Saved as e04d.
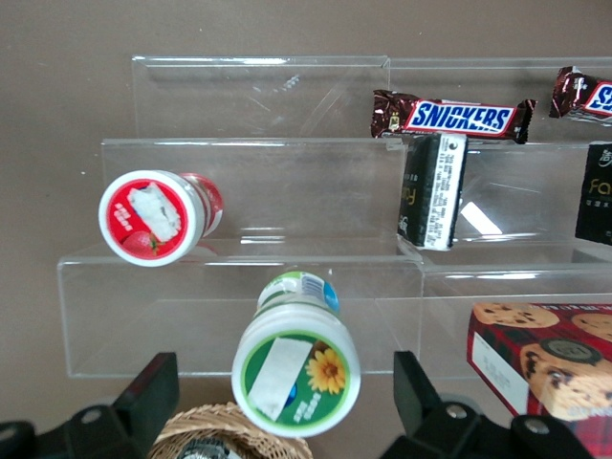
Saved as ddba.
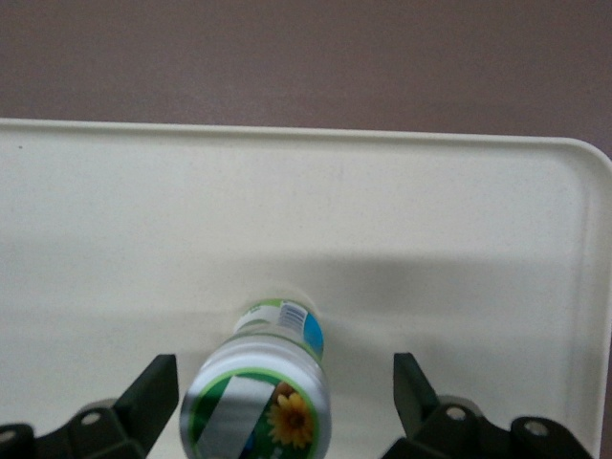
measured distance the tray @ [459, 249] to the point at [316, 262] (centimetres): 8.1
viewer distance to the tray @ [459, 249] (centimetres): 20.8
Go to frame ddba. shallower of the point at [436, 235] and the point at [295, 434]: point at [295, 434]
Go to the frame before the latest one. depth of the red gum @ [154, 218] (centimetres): 20.3
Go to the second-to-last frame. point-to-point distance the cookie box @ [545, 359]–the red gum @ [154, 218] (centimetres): 21.0
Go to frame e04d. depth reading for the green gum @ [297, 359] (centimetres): 15.2
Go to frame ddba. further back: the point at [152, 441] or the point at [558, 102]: point at [558, 102]
